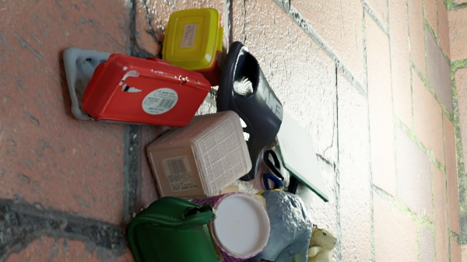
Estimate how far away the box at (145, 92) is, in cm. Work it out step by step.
Edges: (63, 67), (210, 88)
Real span ≈ 17.4 cm
Span in pixels = √((210 - 63)² + (88 - 67)²) = 148 px
Focal length ≈ 710 px
Distance = focal length × real span / span in pixels = 710 × 17.4 / 148 = 83.5 cm
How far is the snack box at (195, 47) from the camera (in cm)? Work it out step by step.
Edges: (211, 8), (211, 85)
Real span ≈ 10.5 cm
Span in pixels = 85 - 8 = 77 px
Distance = focal length × real span / span in pixels = 710 × 10.5 / 77 = 96.8 cm
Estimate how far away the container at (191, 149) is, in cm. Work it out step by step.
Edges: (150, 169), (247, 145)
Real span ≈ 12.9 cm
Span in pixels = √((247 - 150)² + (169 - 145)²) = 100 px
Distance = focal length × real span / span in pixels = 710 × 12.9 / 100 = 91.6 cm
